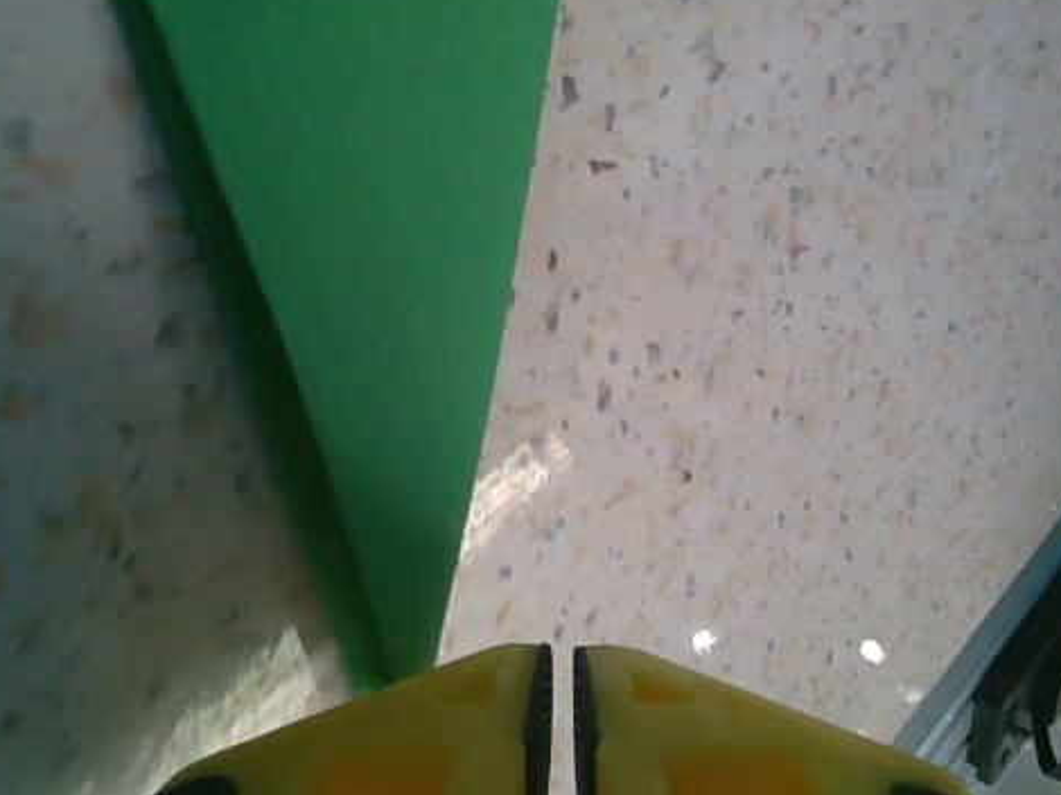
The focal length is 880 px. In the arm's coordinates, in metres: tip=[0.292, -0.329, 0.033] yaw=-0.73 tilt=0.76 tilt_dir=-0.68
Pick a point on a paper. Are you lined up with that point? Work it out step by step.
Paper: at (396, 163)
Going straight down, the gripper lands at: (446, 594)
Gap right in the picture ≈ -0.005 m
Gap up in the picture ≈ 0.053 m
Picture right, in the arm's axes = (cos(yaw), sin(yaw)) = (cos(-0.73), sin(-0.73)) = (0.745, -0.667)
Picture up, in the arm's axes = (-sin(yaw), cos(yaw)) = (0.667, 0.745)
Move = gap right × picture right + gap up × picture up = -0.005 × (0.745, -0.667) + 0.053 × (0.667, 0.745) = (0.032, 0.043) m
Goal = tip + move = (0.292, -0.329) + (0.032, 0.043) = (0.324, -0.286) m
Distance to move = √(0.032² + 0.043²) = 0.054 m
Lined up (within 0.02 m)? 0.054 ≥ 0.02, so no
